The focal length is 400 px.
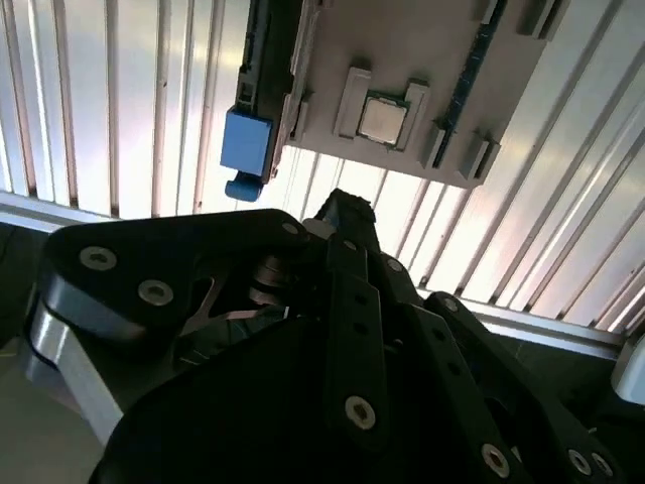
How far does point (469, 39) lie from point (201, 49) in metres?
0.205

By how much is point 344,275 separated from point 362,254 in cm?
2.4

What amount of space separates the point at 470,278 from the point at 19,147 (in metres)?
0.452

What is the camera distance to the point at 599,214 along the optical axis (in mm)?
369

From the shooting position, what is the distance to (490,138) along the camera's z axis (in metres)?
0.330

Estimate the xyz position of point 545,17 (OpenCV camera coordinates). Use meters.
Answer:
(0.151, -0.149, 0.265)

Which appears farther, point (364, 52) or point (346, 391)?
point (364, 52)

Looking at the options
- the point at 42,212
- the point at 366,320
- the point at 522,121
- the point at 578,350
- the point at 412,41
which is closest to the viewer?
the point at 366,320

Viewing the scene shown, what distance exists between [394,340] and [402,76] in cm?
25.7

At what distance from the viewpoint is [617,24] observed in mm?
291

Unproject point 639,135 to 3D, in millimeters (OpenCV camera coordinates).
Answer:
(267, -87, 331)

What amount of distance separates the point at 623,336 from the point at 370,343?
494mm

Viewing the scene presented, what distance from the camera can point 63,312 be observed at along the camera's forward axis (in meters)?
0.071

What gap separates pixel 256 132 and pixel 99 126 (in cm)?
24.0

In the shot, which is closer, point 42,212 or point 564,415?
point 564,415

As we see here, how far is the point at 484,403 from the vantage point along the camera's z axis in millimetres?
81

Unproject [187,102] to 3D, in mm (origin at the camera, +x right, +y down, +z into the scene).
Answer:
(-112, -115, 334)

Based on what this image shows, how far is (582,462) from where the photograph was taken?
0.267 feet

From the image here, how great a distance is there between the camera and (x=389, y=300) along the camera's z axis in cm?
11.6

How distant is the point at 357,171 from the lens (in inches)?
14.10

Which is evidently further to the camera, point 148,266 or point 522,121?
point 522,121

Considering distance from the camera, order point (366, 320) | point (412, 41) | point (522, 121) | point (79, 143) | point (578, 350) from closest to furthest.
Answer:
point (366, 320) < point (412, 41) < point (522, 121) < point (79, 143) < point (578, 350)

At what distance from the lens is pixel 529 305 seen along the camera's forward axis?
430 millimetres
